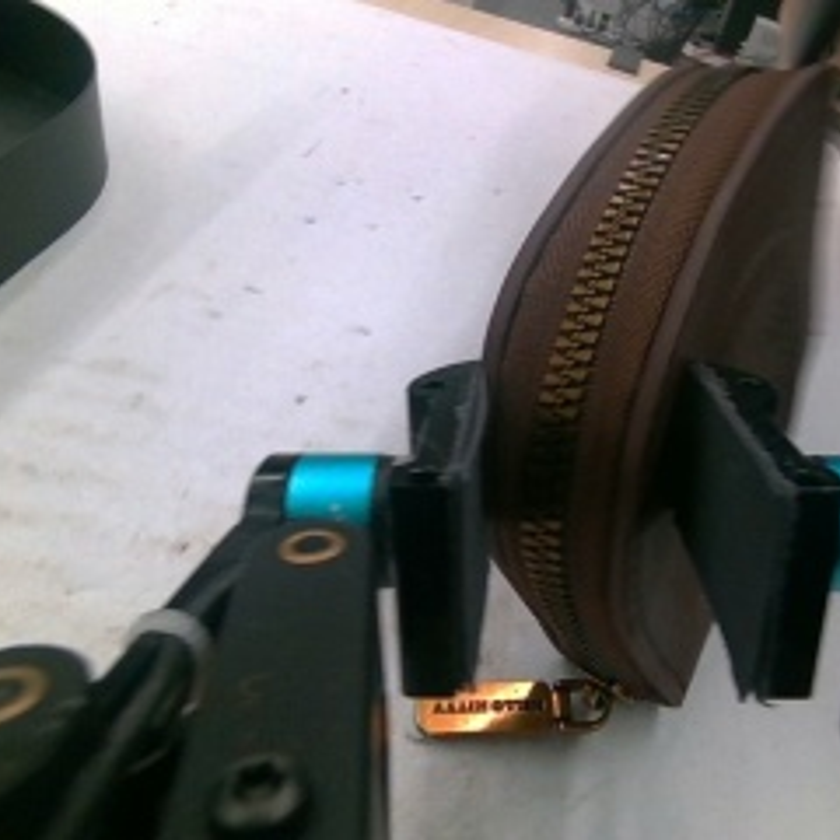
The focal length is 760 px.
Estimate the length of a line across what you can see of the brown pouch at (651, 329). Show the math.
Real size ≈ 8.7 cm
Edges: (544, 627), (745, 71)
Size in pixels = √((745 − 544)² + (627 − 71)²) = 591 px
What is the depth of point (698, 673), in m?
0.153
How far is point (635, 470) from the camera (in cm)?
9.4
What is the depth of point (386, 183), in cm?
26.7
